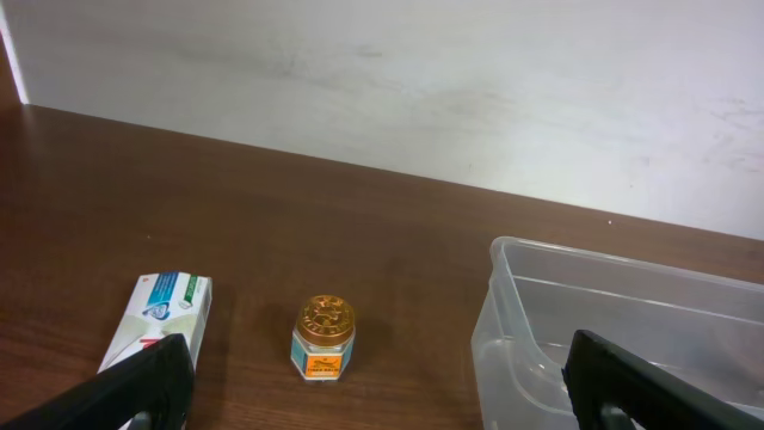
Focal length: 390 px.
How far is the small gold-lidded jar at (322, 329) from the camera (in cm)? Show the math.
Actual span ≈ 5.9 cm
Endpoints: (322, 295), (322, 380)
Apparent span = 380 - 295 = 85 px
Distance = focal length * actual span / apparent span = 390 * 5.9 / 85 = 27.1 cm
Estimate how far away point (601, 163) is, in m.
0.609
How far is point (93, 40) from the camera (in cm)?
54.7
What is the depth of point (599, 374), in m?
0.082
